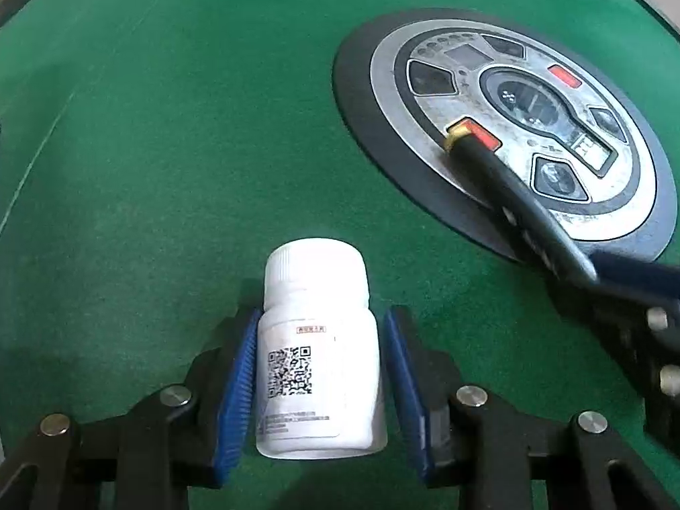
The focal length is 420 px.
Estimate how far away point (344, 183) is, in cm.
16.8
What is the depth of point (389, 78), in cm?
21.0
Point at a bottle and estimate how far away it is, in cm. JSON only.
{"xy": [319, 348], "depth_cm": 9.6}
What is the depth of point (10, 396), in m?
0.10
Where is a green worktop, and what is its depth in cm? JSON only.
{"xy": [182, 93], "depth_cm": 19.5}
